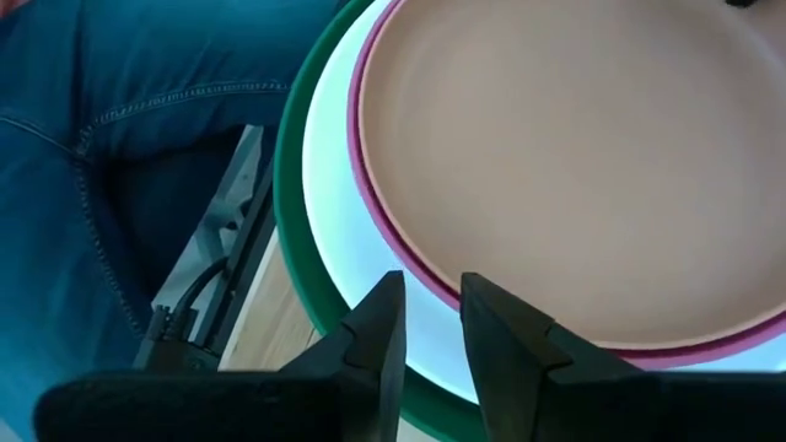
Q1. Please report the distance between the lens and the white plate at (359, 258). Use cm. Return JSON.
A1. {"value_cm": 18.0}

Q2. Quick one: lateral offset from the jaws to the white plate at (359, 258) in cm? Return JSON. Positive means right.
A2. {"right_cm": -2.9}

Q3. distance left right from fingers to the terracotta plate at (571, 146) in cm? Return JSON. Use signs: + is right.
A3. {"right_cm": 6.8}

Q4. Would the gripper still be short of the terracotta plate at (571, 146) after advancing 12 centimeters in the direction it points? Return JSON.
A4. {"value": false}

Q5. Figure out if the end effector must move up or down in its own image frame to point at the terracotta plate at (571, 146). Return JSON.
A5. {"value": "up"}

